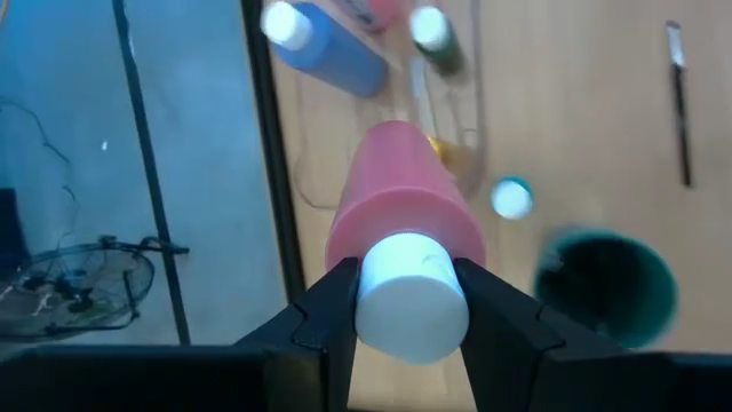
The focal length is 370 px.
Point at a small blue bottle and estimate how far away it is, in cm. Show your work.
Location: (316, 46)
Opposite edges: (305, 71), (341, 26)
Size in pixels = √((341 - 305)² + (71 - 26)²) = 58 px
Actual size ≈ 4.3 cm
Distance = focal length × actual size / size in pixels = 370 × 4.3 / 58 = 27.4 cm
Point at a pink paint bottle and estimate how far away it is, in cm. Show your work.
Location: (405, 227)
Opposite edges: (333, 222), (484, 262)
Size in pixels = √((484 - 333)² + (262 - 222)²) = 156 px
Actual size ≈ 4.6 cm
Distance = focal length × actual size / size in pixels = 370 × 4.6 / 156 = 10.9 cm
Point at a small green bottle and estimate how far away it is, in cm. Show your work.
Location: (430, 28)
Opposite edges: (421, 51), (452, 30)
Size in pixels = √((452 - 421)² + (51 - 30)²) = 37 px
Actual size ≈ 2.8 cm
Distance = focal length × actual size / size in pixels = 370 × 2.8 / 37 = 28.0 cm
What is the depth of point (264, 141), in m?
0.45
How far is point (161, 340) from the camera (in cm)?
174.3
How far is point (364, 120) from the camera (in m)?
0.42
